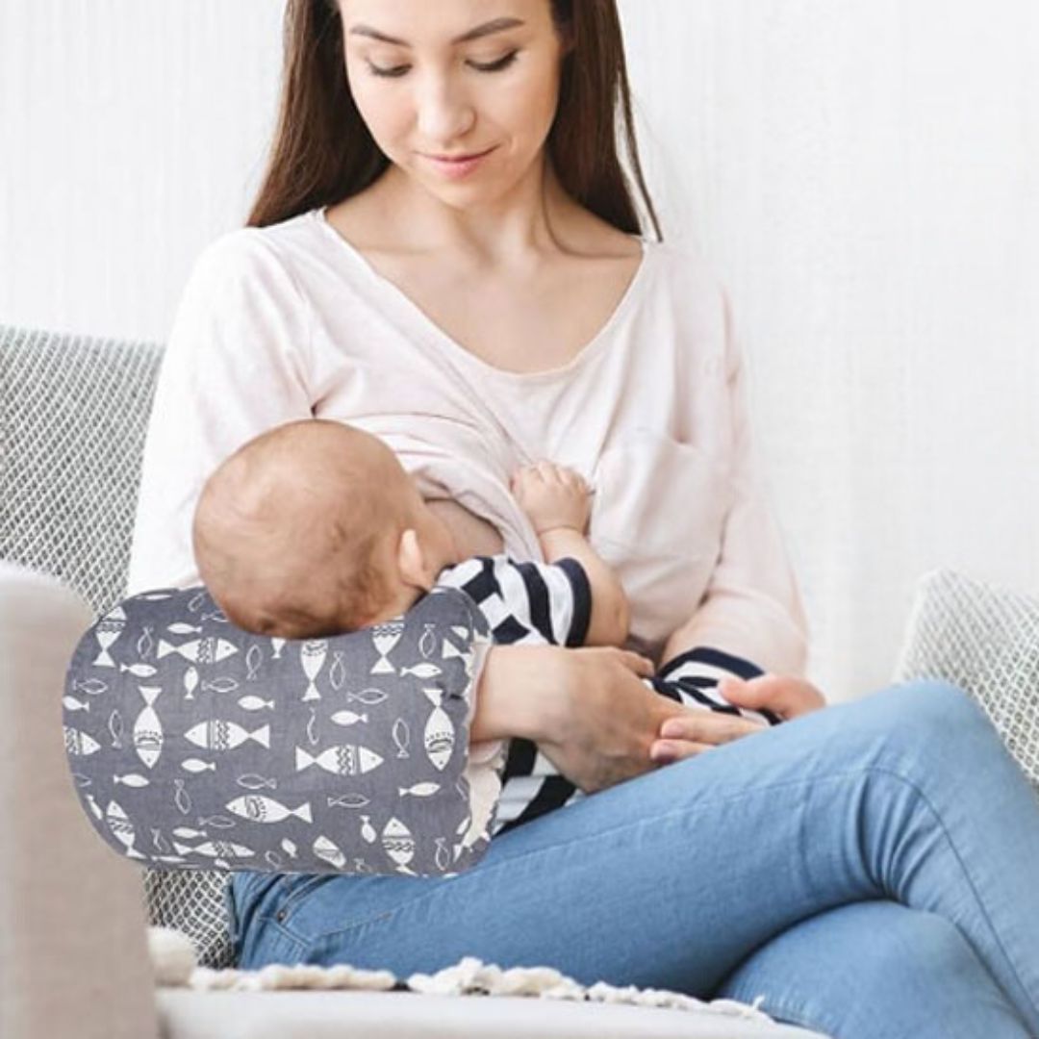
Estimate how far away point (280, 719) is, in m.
1.791
